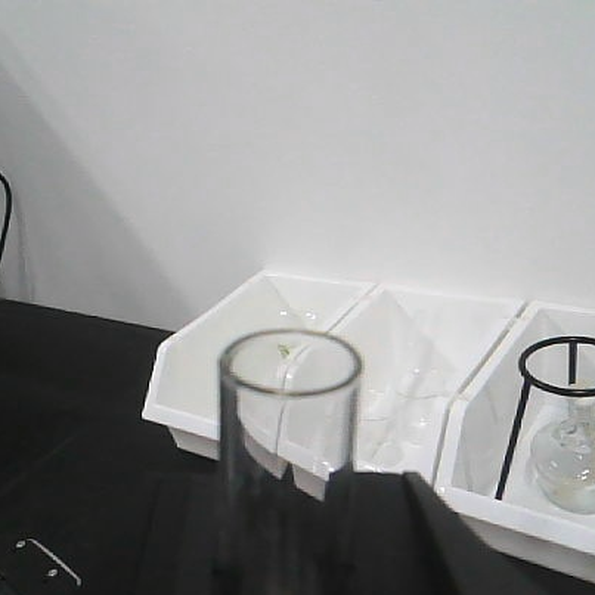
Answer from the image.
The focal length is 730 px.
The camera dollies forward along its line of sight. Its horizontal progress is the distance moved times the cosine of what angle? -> 25°
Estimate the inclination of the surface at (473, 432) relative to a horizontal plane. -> 83°
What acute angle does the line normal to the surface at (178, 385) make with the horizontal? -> 5°
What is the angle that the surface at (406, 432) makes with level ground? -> 4°
